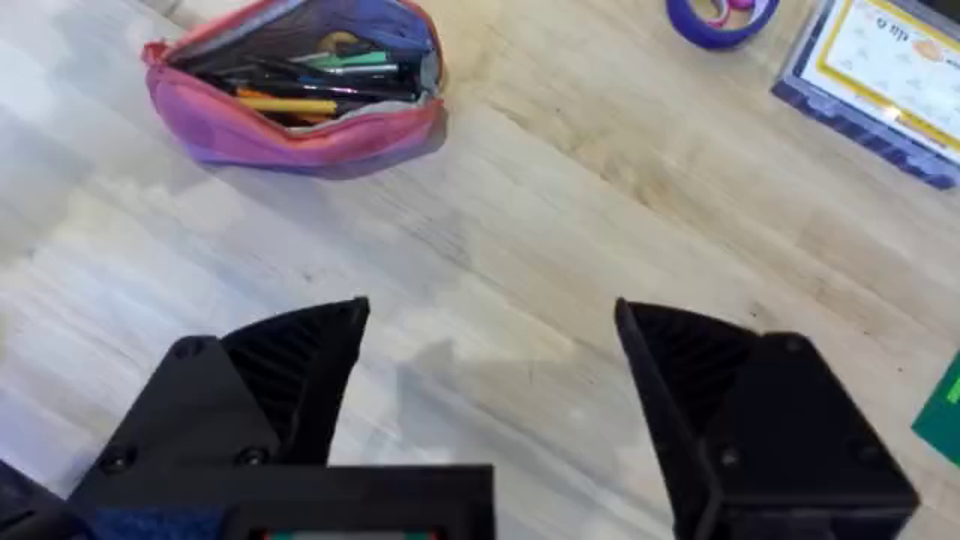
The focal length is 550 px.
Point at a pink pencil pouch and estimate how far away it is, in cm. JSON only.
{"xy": [225, 132], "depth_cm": 40.9}
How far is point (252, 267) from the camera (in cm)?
45.4
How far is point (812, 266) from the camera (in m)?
0.494
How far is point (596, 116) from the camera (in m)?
0.497
